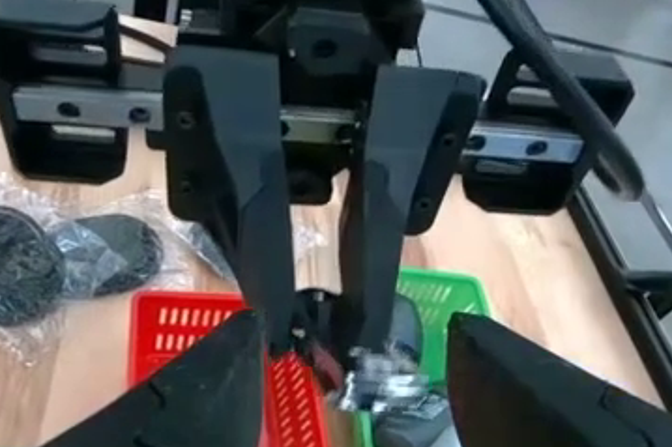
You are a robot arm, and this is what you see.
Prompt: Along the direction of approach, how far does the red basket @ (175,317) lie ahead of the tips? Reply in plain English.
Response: For the fingertips to be even with the red basket @ (175,317), the arm must advance 25.9 cm.

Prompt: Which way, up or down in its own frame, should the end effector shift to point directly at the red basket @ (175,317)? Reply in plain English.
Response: To aim directly at the red basket @ (175,317), the end effector must shift, in its own frame, down.

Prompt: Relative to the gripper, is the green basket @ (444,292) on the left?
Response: No.

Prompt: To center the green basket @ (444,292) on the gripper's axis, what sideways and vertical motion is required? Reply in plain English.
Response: To center the green basket @ (444,292) on the tool axis, the gripper moves 10.3 cm right and 16.0 cm down.

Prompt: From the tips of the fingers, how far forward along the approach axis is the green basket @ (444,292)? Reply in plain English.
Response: The green basket @ (444,292) lies ahead of the gripper tips, along the gripper axis, by 33.1 cm.

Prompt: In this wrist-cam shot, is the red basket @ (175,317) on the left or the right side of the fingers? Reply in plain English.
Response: Relative to my fingers, the red basket @ (175,317) is on my left.

